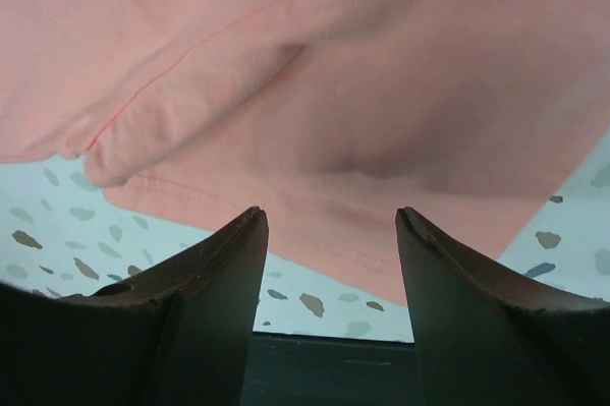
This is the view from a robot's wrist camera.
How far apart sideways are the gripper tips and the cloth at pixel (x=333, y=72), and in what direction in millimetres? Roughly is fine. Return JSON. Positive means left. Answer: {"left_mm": -1}
